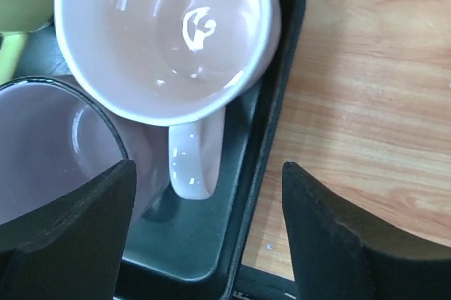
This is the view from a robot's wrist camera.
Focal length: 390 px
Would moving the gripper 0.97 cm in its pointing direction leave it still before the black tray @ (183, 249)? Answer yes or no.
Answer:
Yes.
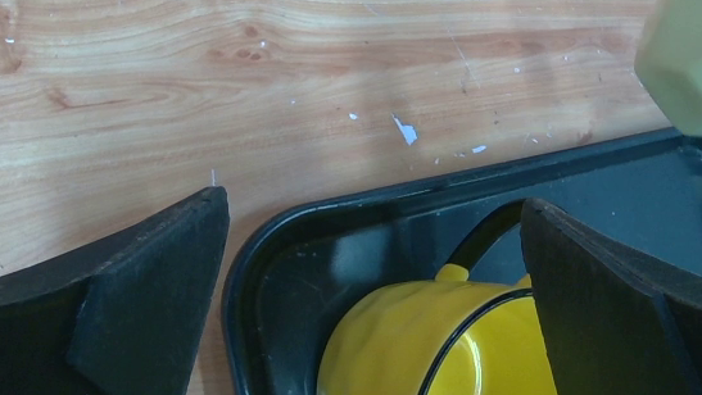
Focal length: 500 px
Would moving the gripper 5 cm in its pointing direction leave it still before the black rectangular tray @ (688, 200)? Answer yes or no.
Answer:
Yes.
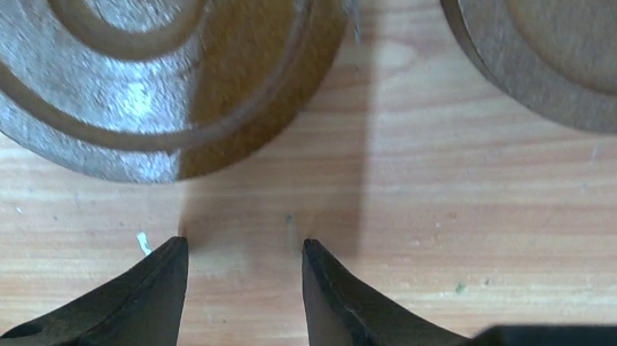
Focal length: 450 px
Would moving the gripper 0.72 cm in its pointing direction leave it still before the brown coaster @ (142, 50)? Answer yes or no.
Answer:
Yes.
